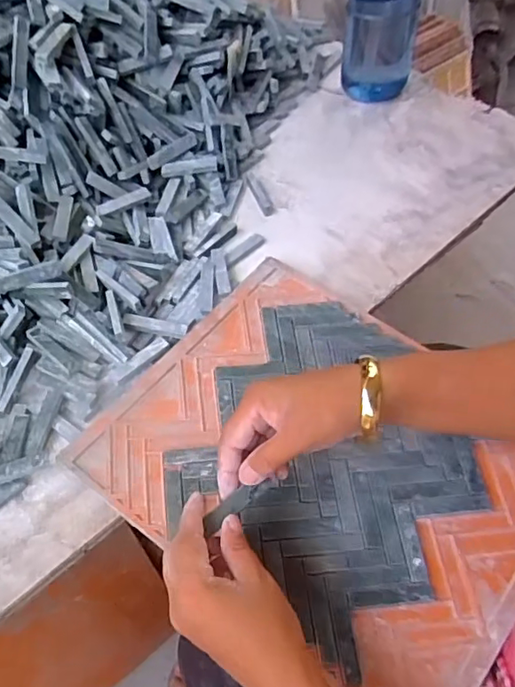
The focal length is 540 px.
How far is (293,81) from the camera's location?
0.78 meters

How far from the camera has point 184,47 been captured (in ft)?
2.18

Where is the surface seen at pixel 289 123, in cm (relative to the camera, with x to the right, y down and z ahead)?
(3.5, -25.1, 73.0)

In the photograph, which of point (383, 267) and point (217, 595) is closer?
point (217, 595)

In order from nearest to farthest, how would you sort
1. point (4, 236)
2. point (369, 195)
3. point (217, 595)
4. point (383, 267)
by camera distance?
1. point (217, 595)
2. point (4, 236)
3. point (383, 267)
4. point (369, 195)

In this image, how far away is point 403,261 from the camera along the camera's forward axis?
1.927 ft

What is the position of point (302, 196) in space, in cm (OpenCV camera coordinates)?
(4.6, -15.1, 65.1)

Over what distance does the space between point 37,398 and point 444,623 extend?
0.38 m

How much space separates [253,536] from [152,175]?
414 mm

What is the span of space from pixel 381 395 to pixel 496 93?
1349 mm

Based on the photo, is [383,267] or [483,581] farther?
[383,267]

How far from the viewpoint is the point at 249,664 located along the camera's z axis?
285 mm

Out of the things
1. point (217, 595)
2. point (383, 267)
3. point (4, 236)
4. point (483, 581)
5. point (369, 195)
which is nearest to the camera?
point (217, 595)

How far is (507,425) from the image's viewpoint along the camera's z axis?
1.260 feet

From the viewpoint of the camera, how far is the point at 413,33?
1131mm

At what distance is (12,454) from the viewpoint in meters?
0.43

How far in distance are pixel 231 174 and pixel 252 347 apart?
23.6 centimetres

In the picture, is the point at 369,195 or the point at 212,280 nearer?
the point at 212,280

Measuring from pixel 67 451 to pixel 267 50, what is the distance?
21.27 inches

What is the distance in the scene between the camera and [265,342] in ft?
1.69

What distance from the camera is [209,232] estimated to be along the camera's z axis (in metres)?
0.60

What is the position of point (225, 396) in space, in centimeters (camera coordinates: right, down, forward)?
(-2.9, 5.0, 47.3)

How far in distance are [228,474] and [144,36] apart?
497mm
